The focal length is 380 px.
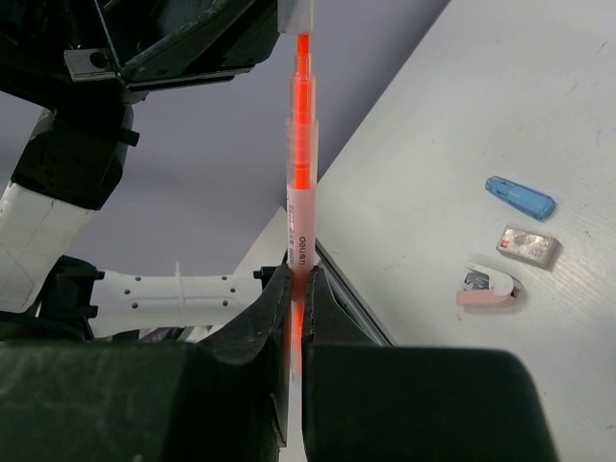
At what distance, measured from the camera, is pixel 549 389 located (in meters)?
0.36

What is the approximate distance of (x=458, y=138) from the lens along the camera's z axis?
54.1cm

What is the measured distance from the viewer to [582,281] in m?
0.37

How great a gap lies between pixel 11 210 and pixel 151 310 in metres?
0.19

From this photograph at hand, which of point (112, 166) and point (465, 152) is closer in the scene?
point (112, 166)

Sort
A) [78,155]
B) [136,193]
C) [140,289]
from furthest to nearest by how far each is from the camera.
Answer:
[136,193], [140,289], [78,155]

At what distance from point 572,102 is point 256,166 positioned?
503 millimetres

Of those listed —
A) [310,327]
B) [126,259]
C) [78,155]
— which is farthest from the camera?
[126,259]

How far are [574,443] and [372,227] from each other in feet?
1.17

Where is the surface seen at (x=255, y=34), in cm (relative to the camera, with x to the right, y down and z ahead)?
(-2.2, -7.0, 13.5)

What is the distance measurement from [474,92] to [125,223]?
617 mm

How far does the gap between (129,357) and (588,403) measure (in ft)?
1.39

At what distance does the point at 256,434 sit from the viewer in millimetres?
63

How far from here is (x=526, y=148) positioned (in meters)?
0.46

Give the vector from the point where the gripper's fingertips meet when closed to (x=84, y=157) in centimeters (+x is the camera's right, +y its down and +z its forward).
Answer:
(-15.1, -6.7, 10.4)

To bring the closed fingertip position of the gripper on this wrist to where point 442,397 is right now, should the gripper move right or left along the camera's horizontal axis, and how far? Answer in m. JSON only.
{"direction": "right", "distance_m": 0.016}

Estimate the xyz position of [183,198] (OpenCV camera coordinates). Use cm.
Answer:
(-24.5, -5.4, 69.5)

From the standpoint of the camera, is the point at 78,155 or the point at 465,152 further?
the point at 465,152

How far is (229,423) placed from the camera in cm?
4.9

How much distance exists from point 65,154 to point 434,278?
41.5cm

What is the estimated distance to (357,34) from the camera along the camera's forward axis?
672 millimetres

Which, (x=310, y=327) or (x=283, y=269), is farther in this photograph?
(x=283, y=269)

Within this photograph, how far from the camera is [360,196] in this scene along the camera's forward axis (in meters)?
0.64

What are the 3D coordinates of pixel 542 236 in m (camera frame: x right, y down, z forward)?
(0.240, 0.009, 0.398)

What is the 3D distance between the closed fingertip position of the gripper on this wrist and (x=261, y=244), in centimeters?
65.4

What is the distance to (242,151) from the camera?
2.279 feet

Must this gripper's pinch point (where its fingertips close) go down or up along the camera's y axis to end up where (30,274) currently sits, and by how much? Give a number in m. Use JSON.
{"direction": "down", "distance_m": 0.023}
